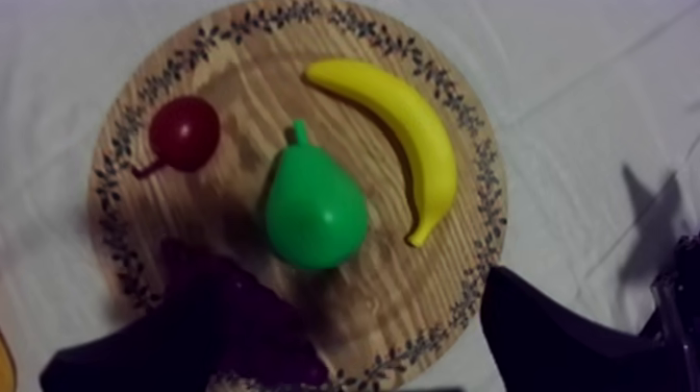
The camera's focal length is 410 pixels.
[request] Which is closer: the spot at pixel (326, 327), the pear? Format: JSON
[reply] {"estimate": "pear"}
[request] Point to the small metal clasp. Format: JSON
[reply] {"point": null}
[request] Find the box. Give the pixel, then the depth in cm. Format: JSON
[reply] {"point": null, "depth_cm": null}
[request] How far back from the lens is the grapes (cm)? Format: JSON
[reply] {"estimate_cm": 23.5}
